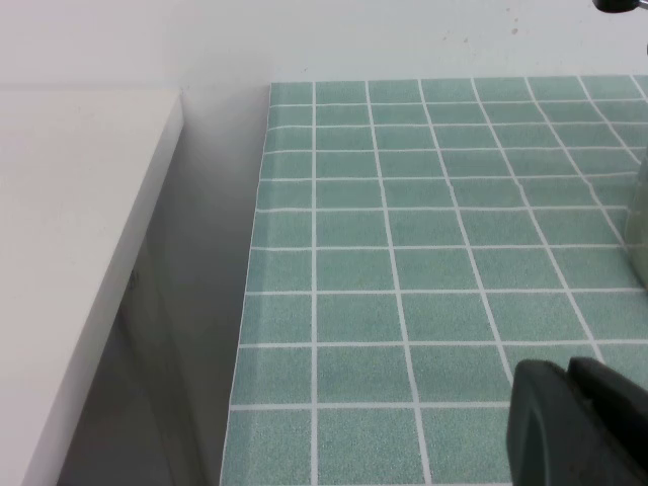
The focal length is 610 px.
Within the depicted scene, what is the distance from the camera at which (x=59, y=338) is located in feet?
1.15

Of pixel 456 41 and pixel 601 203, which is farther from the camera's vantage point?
pixel 456 41

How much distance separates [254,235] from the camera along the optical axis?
1.336ft

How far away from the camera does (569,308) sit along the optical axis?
34.4 cm

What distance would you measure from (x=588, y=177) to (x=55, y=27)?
1.530 feet

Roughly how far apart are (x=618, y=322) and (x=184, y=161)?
0.45m

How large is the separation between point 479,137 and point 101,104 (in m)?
0.35

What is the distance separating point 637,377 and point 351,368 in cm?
14.1

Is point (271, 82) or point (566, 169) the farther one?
point (271, 82)

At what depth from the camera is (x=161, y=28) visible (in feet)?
1.81

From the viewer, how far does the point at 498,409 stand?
0.29 m

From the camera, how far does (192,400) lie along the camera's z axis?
34.82 inches

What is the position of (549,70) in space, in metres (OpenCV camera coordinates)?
(0.217, -0.172, 0.584)

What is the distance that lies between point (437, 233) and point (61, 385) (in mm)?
242

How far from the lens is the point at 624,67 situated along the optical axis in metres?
0.58

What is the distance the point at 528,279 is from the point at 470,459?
0.429ft

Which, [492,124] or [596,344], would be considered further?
[492,124]

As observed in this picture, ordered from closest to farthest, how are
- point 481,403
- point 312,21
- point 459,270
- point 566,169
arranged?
point 481,403, point 459,270, point 566,169, point 312,21

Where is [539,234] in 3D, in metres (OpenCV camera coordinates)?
(0.141, -0.011, 0.397)

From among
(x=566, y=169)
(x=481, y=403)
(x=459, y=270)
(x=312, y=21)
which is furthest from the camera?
(x=312, y=21)

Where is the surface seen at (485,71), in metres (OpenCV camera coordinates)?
(0.157, -0.171, 0.584)

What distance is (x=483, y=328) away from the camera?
334 millimetres

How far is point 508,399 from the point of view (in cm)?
29.8
